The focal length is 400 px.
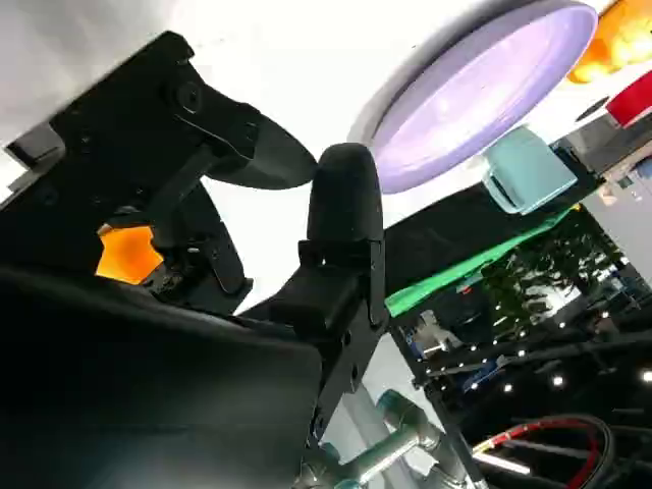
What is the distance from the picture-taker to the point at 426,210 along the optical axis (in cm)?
102.1

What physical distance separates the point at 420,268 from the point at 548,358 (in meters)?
4.268

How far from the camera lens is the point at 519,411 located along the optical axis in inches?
177.16

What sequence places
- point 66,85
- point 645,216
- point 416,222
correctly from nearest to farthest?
point 66,85 → point 416,222 → point 645,216

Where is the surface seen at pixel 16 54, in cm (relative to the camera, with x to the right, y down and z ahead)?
(-9.4, -5.9, 12.1)

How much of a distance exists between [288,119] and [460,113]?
0.193m

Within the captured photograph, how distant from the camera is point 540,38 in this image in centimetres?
29.0

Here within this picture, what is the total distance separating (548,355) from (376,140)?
4.923 m

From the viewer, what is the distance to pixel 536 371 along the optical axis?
445.3 centimetres

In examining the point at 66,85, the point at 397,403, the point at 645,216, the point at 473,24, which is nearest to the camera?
the point at 66,85

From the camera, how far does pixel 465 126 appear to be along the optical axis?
377mm

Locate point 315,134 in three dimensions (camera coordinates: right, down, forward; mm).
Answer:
(-7, -74, 259)

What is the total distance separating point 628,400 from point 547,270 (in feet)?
4.774

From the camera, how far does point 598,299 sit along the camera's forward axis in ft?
14.003

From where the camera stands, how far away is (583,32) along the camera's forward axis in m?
0.286

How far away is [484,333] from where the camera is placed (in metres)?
4.204

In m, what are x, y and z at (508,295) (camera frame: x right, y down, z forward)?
(1.932, 0.504, 4.213)

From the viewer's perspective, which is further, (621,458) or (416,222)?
(621,458)

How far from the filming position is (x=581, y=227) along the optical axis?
13.288 feet

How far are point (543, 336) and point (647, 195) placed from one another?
263.0 cm

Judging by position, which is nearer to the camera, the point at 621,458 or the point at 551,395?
the point at 621,458

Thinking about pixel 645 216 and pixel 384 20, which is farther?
pixel 645 216

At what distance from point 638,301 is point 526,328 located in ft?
3.613
